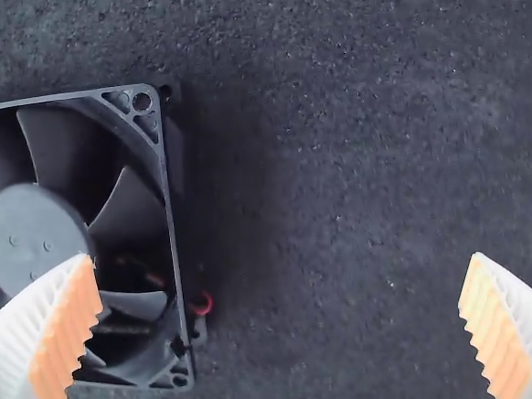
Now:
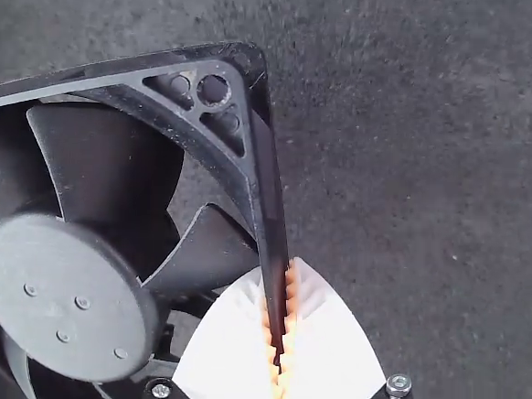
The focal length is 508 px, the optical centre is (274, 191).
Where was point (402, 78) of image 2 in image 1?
[333, 82]
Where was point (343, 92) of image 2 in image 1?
[262, 98]
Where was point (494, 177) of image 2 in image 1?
[437, 195]
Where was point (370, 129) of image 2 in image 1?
[293, 140]
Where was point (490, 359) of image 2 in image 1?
[430, 385]
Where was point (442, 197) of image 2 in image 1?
[376, 217]
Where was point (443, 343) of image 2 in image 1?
[377, 370]
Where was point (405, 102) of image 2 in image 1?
[335, 109]
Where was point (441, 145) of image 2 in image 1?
[376, 159]
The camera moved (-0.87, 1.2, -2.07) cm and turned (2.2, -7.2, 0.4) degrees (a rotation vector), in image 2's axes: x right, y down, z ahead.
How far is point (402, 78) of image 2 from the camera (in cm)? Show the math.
Match in image 1: (333, 82)
Lens distortion: too large to triangulate
Estimated depth ≈ 16.6 cm
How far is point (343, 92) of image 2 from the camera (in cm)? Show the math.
Match in image 1: (262, 98)
Lens distortion: small
Corrected for the turn = (262, 98) rotated by (-2.2, 7.2, -0.4) degrees = (325, 118)
Shift in y = 118 - 92 = 26 px
Pixels from centre = 118 - 191 = -73 px
Depth = (focal length · move down - pixels from centre · move ahead) / shift = (508 · 1.2 - (-73) · (-2.07)) / 26 = (609.6 - 151.11) / 26 = 458.49 / 26 = 17.6 cm
